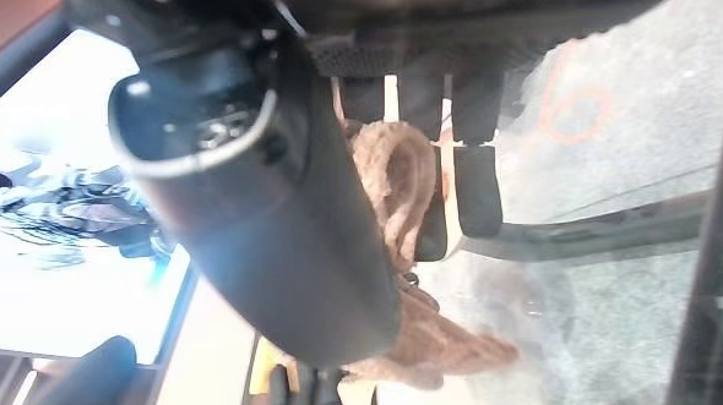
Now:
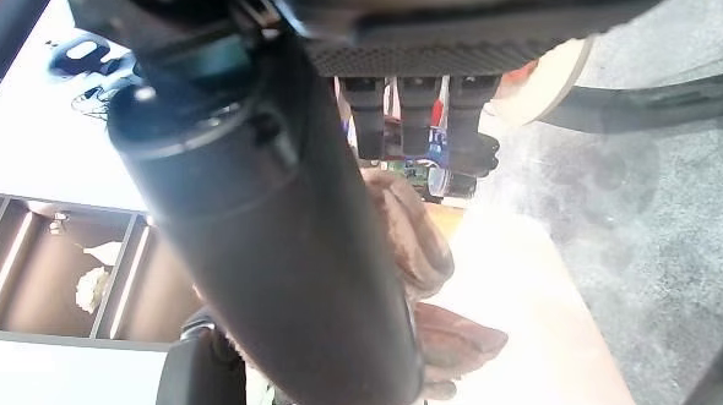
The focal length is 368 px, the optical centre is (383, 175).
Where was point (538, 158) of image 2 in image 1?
[471, 283]
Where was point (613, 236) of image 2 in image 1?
[545, 368]
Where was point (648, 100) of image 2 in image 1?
[552, 235]
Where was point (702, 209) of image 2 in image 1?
[617, 339]
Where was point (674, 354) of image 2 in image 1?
out of view
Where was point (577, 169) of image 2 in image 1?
[505, 296]
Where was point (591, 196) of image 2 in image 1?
[520, 325]
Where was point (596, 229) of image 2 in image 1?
[529, 361]
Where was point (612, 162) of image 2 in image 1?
[533, 290]
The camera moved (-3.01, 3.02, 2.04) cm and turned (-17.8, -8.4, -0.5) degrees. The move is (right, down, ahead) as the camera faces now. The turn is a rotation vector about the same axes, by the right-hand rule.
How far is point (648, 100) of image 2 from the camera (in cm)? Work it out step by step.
Same point in image 1: (552, 235)
Lens distortion: small
Without the rotation = (552, 235) rotated by (17.8, 8.4, 0.5) degrees = (622, 122)
Parallax in x = 622 - 648 = -26 px
Pixels from centre = 622 - 383 = 239 px
Depth = (focal length * move right - pixels from centre * move ahead) / parallax = (368 * (-3.01) - 239 * 2.04) / (-26) = (-1107.68 - 487.56) / (-26) = -1595.24 / (-26) = 61.4 cm
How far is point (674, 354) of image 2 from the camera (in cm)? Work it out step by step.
Same point in image 1: out of view, so can't triangulate
Depth by eye ~ 57.3 cm
